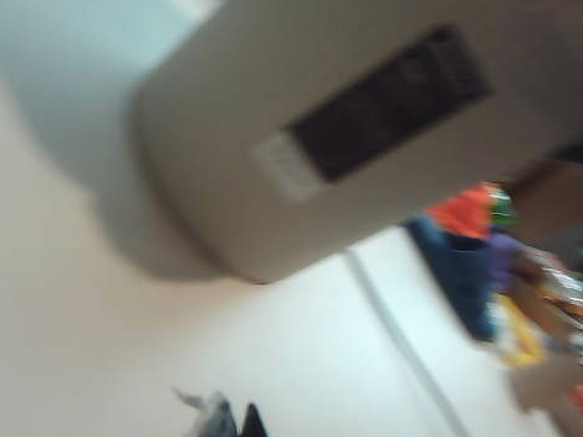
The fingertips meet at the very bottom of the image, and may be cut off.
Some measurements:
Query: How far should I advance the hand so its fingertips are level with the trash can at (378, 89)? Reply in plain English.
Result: The trash can at (378, 89) is 22 centimeters ahead.
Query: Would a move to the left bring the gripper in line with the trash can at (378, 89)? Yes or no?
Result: no
